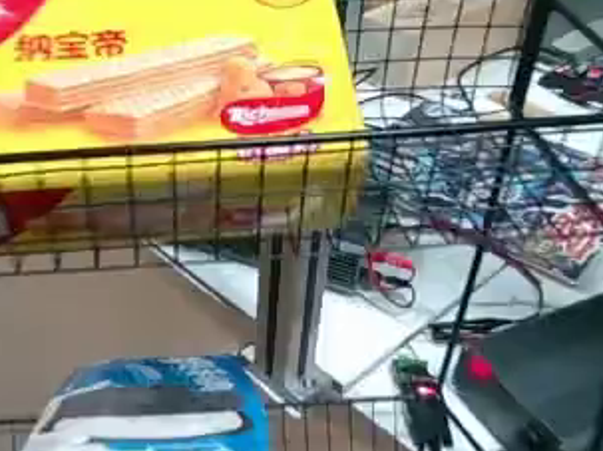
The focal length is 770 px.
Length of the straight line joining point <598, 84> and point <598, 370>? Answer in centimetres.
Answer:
59.6
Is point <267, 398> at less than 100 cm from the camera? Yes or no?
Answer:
Yes.
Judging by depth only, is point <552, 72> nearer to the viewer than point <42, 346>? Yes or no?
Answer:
No.
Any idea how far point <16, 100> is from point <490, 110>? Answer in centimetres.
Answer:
91.8
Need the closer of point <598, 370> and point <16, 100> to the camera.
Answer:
point <16, 100>
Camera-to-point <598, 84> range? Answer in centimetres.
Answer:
113.0
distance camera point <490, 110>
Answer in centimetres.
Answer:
107.9
